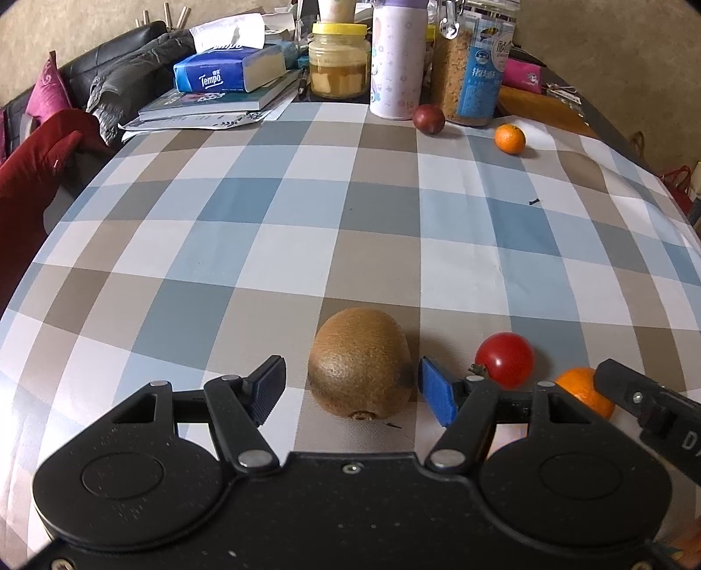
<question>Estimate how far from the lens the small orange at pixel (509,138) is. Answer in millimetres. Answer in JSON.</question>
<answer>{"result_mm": 315}</answer>
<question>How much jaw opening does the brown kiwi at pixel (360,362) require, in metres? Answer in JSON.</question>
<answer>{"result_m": 0.048}</answer>
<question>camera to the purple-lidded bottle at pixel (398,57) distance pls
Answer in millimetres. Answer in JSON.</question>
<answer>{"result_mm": 302}</answer>
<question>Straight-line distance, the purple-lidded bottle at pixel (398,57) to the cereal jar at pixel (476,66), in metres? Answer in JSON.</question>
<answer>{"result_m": 0.091}</answer>
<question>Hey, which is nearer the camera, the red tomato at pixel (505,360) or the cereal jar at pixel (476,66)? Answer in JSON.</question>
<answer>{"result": "red tomato"}</answer>
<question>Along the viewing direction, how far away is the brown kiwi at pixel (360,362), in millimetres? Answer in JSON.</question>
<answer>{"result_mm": 139}</answer>
